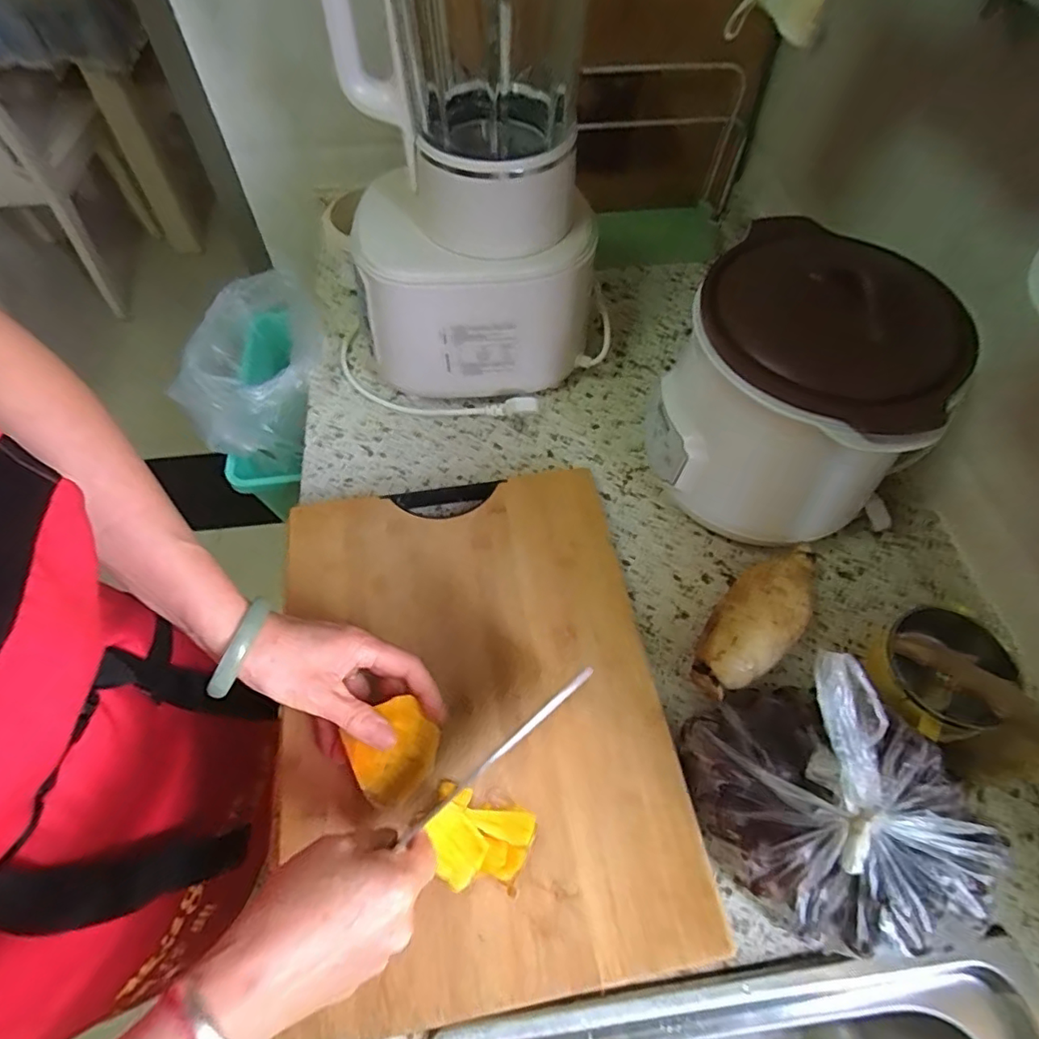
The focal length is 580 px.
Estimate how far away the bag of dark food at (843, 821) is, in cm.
38.2
